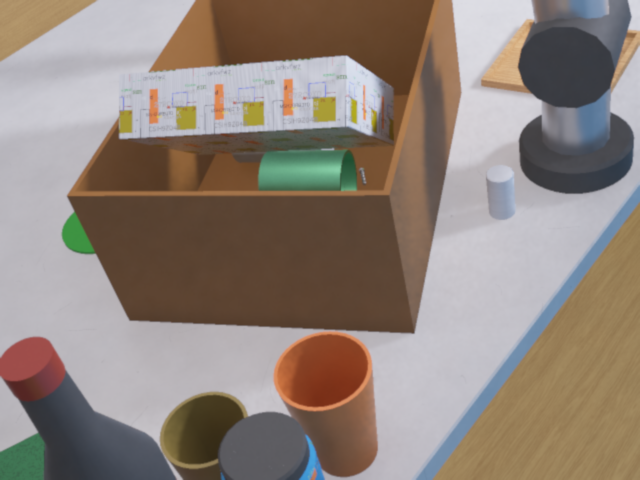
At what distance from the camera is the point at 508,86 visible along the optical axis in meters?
1.071

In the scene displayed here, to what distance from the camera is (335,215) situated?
28.77 inches

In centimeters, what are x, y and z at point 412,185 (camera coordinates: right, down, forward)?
(8.5, -5.0, 79.4)

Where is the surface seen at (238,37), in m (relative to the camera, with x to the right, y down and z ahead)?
(-0.104, -0.257, 1.103)

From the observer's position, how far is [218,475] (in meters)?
0.626

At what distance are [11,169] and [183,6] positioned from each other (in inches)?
17.24

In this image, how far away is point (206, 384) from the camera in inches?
32.16

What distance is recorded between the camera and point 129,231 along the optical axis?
80.4cm

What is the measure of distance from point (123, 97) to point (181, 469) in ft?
1.162

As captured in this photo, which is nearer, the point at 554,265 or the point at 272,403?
the point at 272,403

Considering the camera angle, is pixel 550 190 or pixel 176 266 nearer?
pixel 176 266

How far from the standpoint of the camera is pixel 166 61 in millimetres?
961

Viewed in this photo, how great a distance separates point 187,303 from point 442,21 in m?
0.408

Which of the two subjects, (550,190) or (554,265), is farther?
(550,190)

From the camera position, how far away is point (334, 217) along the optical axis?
2.404 ft

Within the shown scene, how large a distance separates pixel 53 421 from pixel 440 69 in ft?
1.998

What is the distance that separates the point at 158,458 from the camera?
1.732 ft
